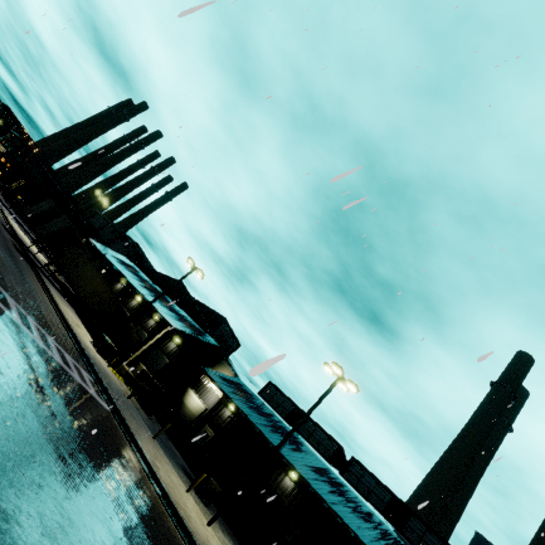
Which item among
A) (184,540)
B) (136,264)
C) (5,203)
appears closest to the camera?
(184,540)

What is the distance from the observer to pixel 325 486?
103 ft

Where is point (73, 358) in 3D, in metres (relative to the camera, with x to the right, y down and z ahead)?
(-10.46, 4.29, 21.93)

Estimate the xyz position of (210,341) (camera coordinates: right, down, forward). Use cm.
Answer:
(-602, 633, 3999)

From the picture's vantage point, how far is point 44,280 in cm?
3321

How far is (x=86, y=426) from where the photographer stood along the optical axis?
14.8 meters

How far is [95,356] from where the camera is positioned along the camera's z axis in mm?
27652

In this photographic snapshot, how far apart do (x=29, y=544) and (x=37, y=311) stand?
57.2ft

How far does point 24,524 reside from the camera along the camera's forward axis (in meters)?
7.10

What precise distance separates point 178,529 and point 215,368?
83.4ft

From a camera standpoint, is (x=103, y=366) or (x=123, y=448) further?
(x=103, y=366)

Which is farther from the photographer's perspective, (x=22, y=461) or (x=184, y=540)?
(x=184, y=540)

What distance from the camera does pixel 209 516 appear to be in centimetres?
2498

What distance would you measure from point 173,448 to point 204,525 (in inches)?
516

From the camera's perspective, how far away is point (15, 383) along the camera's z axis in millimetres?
11250

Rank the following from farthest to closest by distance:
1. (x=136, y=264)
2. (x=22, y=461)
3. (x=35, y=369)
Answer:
1. (x=136, y=264)
2. (x=35, y=369)
3. (x=22, y=461)

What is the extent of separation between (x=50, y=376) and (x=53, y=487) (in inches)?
274

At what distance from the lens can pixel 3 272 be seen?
2079 centimetres

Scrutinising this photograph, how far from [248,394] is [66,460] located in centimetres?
3139

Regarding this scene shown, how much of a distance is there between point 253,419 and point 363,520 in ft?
34.2

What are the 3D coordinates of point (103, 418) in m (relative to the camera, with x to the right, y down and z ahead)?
(-7.26, 6.07, 18.25)

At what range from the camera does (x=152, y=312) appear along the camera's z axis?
155 feet

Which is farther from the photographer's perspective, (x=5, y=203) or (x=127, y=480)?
(x=5, y=203)
